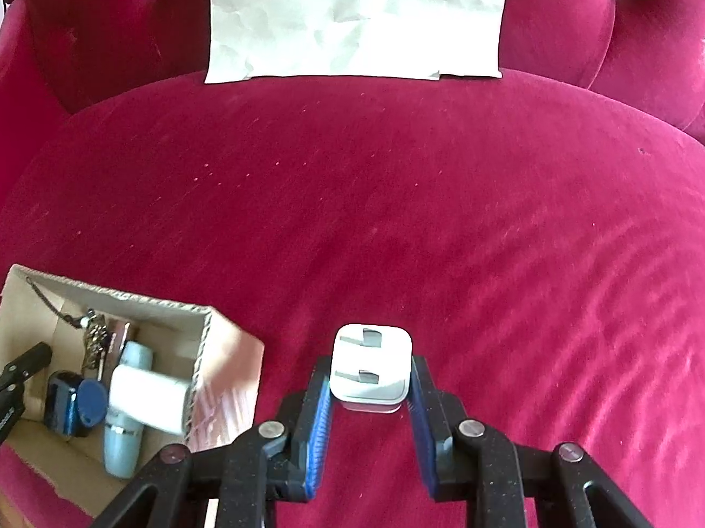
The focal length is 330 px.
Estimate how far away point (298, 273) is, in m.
0.196
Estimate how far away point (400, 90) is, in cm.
25.4
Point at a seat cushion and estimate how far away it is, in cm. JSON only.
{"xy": [486, 230], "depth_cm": 20.1}
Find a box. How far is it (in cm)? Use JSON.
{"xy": [205, 338], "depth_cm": 11.6}
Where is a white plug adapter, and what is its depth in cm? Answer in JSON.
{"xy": [372, 362], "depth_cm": 11.0}
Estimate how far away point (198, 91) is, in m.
0.276
